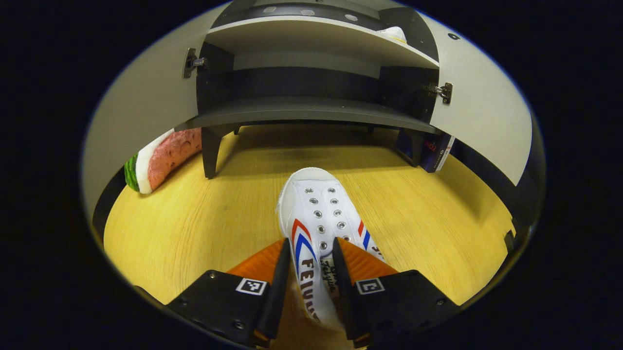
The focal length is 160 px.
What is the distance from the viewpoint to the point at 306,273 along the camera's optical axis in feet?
0.338

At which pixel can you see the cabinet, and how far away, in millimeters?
(311,109), 204 millimeters

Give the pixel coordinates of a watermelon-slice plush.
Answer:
[160,158]

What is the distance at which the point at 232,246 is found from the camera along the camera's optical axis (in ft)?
0.498

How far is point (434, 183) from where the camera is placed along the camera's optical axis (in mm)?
291

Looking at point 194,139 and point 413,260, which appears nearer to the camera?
point 413,260

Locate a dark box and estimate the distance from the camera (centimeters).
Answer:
(435,150), 29.9 centimeters

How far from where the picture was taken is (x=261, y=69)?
0.337 meters

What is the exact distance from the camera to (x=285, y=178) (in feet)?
0.892

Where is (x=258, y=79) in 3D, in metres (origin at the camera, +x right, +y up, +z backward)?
(-0.159, 0.333, -0.357)

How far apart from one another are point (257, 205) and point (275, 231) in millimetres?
54

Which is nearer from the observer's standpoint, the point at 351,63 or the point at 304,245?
the point at 304,245

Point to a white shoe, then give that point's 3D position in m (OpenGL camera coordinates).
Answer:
(319, 218), at (0.007, -0.047, -0.149)

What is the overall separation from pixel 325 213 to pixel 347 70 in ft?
1.676

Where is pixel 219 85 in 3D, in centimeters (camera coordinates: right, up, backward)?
(-21.1, 23.9, -24.9)

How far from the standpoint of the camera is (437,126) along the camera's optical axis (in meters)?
0.244

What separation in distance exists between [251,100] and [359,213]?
0.329m

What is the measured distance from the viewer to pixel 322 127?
0.539m

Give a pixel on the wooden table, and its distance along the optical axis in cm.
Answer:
(195, 228), 16.0 cm

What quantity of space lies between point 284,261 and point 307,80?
19.78 inches

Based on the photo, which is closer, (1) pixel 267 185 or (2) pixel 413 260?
(2) pixel 413 260

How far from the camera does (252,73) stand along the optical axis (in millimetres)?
338
